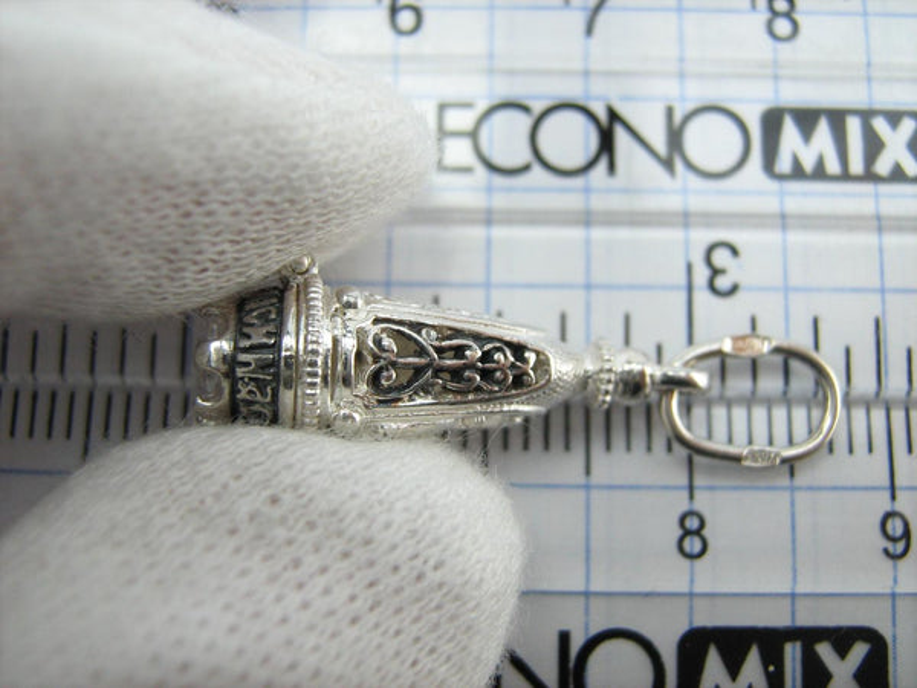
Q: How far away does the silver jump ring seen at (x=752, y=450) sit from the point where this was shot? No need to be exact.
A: Approx. 45 mm
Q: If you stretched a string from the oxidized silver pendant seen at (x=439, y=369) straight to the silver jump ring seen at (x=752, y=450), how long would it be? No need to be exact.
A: Approx. 17 mm
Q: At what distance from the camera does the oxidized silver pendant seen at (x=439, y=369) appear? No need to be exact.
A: Approx. 41 mm
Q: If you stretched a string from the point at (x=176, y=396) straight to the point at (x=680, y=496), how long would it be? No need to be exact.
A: Approx. 27 mm
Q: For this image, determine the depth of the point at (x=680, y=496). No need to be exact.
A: Approx. 46 mm
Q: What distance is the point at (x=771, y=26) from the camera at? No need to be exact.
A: Approx. 50 mm
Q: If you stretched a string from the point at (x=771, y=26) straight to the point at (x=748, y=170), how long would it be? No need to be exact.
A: Approx. 9 mm
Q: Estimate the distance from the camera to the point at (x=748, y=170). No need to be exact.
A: Approx. 49 mm
